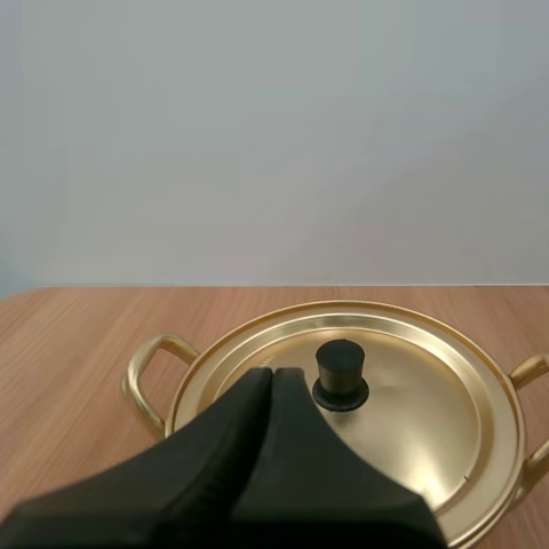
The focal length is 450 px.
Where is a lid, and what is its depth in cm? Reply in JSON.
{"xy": [436, 420], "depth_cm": 19.9}
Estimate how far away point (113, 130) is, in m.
0.37
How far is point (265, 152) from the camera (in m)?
0.38
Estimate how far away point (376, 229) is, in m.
0.41
